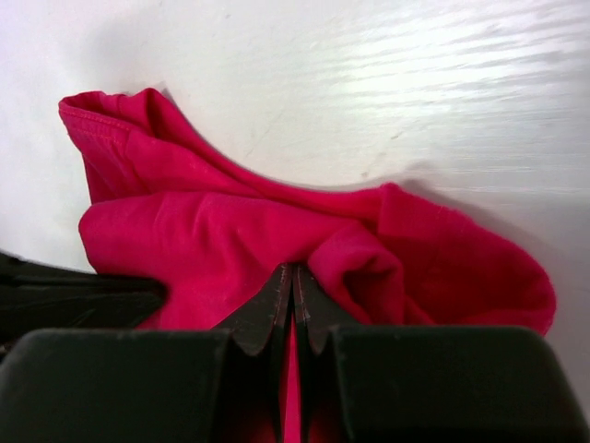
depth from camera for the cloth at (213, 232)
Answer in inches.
6.8 inches

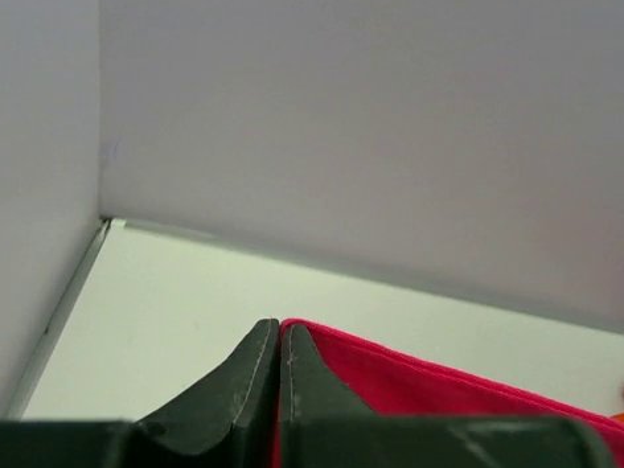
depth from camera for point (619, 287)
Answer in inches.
42.1 inches

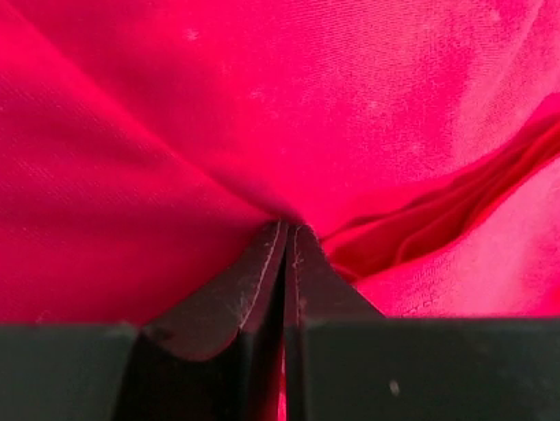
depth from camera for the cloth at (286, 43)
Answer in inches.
4.7 inches

